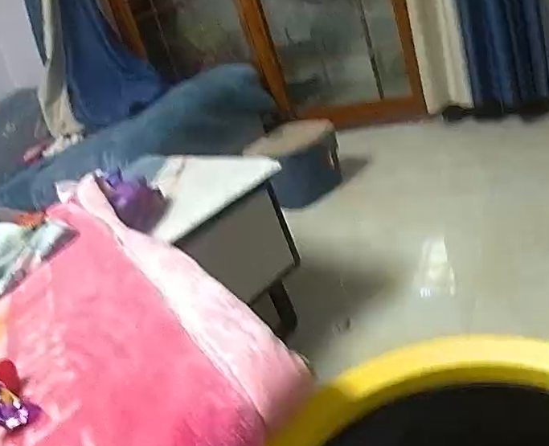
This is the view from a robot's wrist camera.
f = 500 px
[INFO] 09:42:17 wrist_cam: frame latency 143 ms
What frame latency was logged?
The logged frame latency was 143 ms.
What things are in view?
A pink blanket, a white-topped table, a blue sofa, a blue ottoman, curtains, wood-framed glass doors and a curved yellow edge are in view.
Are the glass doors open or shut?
They look shut.
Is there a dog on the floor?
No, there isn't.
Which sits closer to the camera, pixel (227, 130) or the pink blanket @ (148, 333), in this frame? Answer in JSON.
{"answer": "pink blanket @ (148, 333)"}
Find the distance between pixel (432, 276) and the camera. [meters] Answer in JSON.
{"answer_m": 1.20}
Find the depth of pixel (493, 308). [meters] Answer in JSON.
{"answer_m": 1.02}
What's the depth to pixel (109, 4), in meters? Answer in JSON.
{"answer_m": 2.67}
